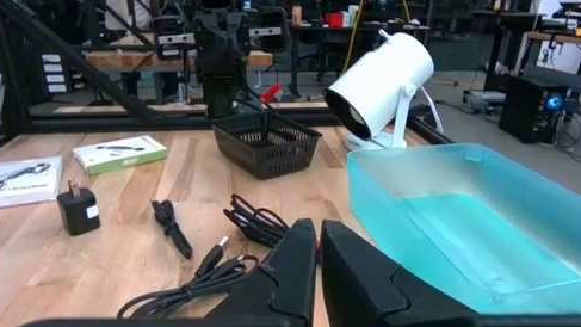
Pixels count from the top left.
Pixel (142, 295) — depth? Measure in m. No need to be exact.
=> Maybe 0.32 m.
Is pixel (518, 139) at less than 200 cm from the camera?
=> no
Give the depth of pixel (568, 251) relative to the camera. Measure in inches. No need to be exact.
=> That's 15 in.
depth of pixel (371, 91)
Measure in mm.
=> About 576 mm from the camera.
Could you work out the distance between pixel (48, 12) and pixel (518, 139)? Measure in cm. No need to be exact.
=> I get 332 cm.
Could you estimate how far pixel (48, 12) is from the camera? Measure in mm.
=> It's 1759 mm away.
